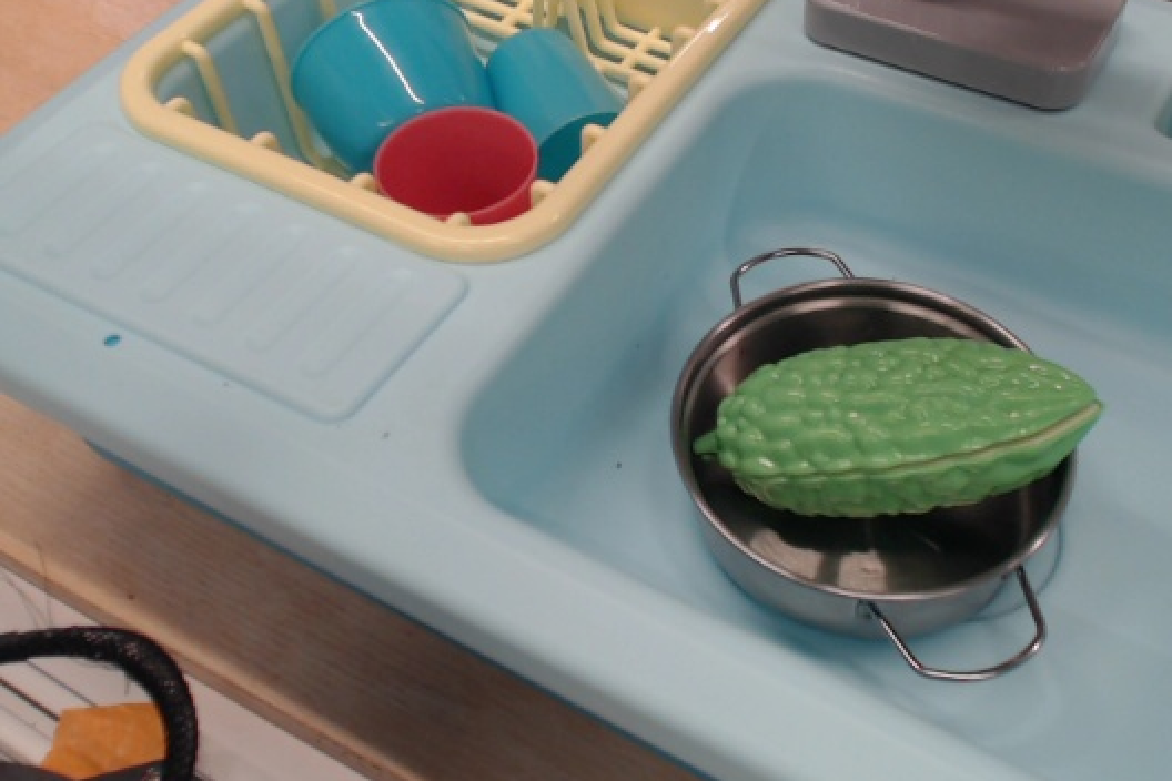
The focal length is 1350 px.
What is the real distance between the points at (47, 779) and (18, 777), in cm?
0.6
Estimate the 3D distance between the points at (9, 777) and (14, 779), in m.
0.001
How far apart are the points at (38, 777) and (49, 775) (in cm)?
0.2
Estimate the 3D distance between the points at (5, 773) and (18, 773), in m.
0.003
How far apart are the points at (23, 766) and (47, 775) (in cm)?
0.6
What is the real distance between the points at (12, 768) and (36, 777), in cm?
0.6
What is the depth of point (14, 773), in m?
0.260
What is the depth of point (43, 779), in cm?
25.9
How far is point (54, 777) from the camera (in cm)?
26.0
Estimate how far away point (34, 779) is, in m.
0.259
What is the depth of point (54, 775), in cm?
26.0
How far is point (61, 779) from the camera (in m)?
0.259
